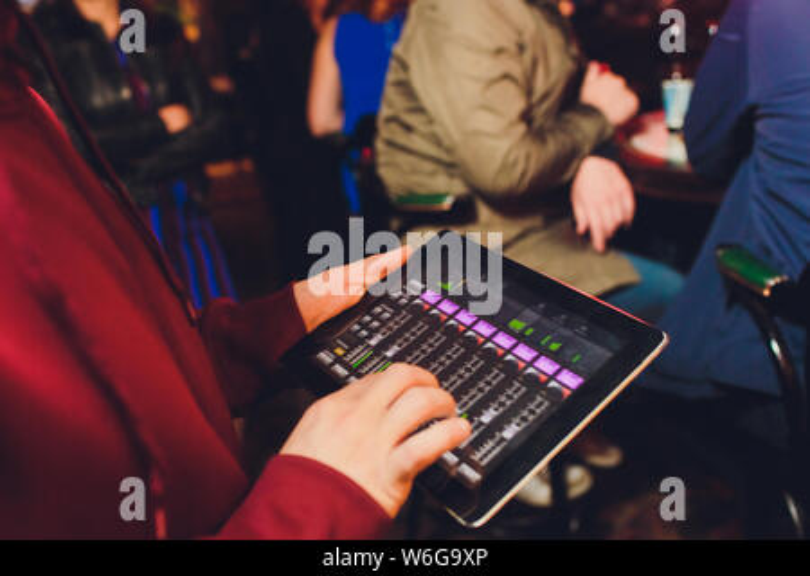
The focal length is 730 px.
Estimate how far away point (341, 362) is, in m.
0.540
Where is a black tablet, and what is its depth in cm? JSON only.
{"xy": [488, 362], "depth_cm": 50.2}
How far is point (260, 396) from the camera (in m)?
0.625
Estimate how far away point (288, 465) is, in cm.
42.1
